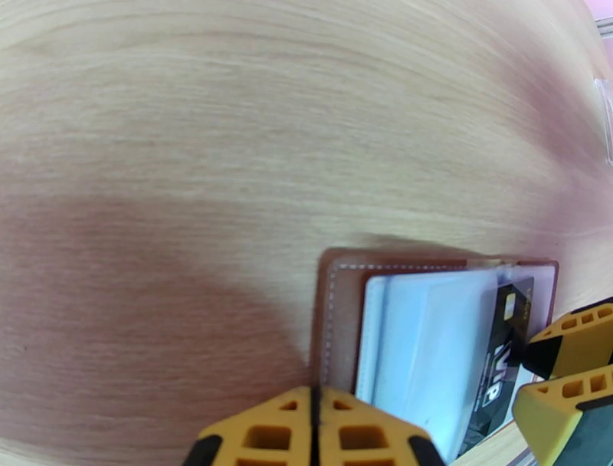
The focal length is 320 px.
What distance separates the card seen at (x=501, y=359) from the camera in m? Reply in plain English.
Looks like 0.121 m.
I want the depth gap: how far behind the point at (x=88, y=146) is the point at (x=401, y=288) in m? Reply in plain English.
Something like 0.035 m.
is the point at (x=101, y=320) more distant from the lens than the point at (x=345, y=209)
Reply YES or NO.
NO
closer to camera: the point at (x=529, y=277) or the point at (x=93, y=402)? Reply in plain English.
Closer: the point at (x=93, y=402)
What depth would a depth sensor at the camera report for the point at (x=260, y=104) in m? Reply in plain English.
I'd estimate 0.082 m.
